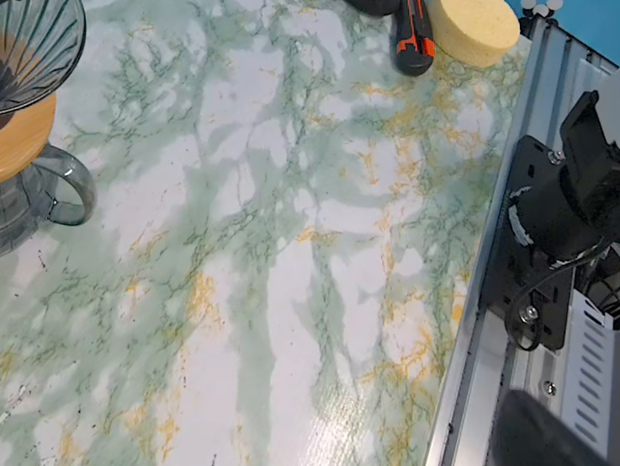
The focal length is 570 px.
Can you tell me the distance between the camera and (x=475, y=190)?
565 mm

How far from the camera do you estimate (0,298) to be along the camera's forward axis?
347 millimetres

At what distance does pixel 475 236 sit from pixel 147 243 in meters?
0.291

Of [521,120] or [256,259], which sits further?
[521,120]

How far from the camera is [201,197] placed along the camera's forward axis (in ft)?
1.434

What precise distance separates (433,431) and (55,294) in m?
0.272

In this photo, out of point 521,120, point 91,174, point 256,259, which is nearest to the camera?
point 91,174

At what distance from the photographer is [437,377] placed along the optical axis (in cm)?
46.7

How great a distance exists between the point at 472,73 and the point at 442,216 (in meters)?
0.191

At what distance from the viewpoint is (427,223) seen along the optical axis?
52.4 cm

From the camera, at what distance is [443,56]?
0.632 m

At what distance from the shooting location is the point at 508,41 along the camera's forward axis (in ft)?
2.074

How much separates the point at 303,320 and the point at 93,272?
0.504ft

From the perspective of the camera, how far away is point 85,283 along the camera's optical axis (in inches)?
14.75

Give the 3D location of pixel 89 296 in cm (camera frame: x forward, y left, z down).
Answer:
(37.3, 14.6, 3.8)

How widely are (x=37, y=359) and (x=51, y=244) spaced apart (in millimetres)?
69

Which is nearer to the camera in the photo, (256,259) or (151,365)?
(151,365)

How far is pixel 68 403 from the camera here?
13.65 inches

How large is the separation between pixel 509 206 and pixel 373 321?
18.6 centimetres

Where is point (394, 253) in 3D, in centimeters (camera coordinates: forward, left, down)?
(49.6, -6.5, 1.0)

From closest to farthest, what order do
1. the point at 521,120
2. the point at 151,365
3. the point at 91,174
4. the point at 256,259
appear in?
the point at 151,365
the point at 91,174
the point at 256,259
the point at 521,120

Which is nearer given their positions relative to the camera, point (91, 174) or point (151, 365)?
point (151, 365)

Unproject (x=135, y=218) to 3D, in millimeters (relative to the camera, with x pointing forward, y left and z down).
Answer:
(406, 127, -11)
